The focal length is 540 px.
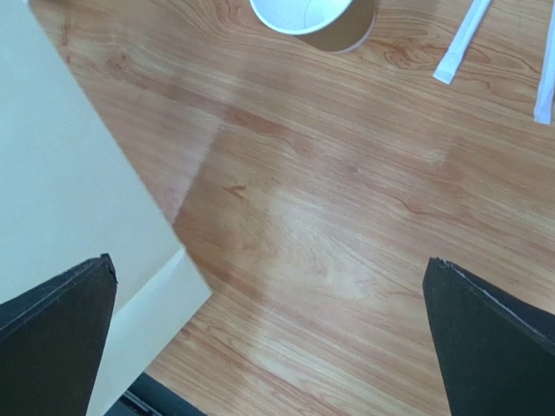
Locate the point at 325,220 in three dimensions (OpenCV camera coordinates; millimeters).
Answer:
(41, 10, 461)

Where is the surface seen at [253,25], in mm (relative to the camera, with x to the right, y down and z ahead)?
(-23, -170, 499)

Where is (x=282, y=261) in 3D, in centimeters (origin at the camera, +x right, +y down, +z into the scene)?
(0.4, 4.7, 47.5)

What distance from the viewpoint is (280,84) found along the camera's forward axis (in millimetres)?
484

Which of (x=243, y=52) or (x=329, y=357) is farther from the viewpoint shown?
(x=243, y=52)

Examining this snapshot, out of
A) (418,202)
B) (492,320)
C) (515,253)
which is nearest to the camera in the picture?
(492,320)

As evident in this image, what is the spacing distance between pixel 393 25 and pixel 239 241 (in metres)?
0.230

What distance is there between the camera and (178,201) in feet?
1.713

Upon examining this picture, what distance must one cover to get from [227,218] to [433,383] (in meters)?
0.225

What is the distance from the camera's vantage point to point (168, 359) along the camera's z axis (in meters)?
0.517

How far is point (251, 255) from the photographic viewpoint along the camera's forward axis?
48.7 cm

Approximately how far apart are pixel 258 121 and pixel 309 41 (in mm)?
100

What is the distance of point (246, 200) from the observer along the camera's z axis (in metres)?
0.492

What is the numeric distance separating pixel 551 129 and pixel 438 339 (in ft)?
1.036

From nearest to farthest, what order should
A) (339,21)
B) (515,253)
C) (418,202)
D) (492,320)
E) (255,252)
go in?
(492,320)
(339,21)
(515,253)
(418,202)
(255,252)

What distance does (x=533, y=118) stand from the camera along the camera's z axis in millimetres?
399

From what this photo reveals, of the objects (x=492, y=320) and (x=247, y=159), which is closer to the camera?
(x=492, y=320)

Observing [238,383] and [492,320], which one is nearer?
[492,320]

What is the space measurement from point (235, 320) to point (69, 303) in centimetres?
38.3

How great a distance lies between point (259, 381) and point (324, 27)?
0.996 feet

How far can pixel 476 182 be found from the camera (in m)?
0.413

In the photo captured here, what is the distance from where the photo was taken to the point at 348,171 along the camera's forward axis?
1.492 ft

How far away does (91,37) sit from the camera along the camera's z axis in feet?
1.899
